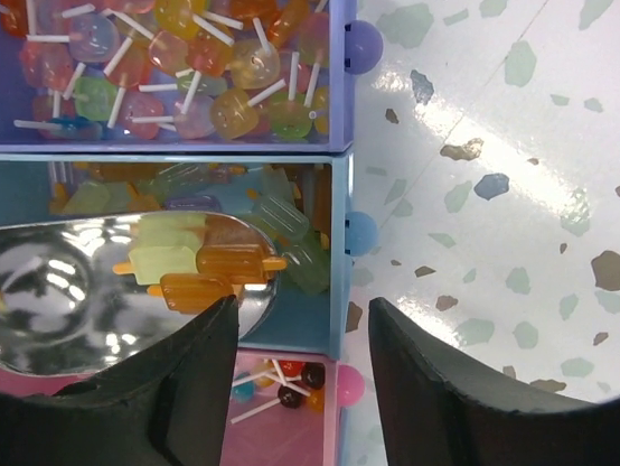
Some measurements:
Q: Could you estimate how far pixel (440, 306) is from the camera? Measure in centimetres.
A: Roughly 22.9 centimetres.
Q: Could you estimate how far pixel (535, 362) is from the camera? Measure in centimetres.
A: Roughly 22.8 centimetres.
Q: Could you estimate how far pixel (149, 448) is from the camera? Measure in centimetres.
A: Roughly 6.5 centimetres.
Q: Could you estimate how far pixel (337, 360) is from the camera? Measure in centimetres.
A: Roughly 16.1 centimetres.
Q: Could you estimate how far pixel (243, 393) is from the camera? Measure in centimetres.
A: Roughly 24.5 centimetres.
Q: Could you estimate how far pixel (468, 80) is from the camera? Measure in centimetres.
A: Roughly 20.1 centimetres.
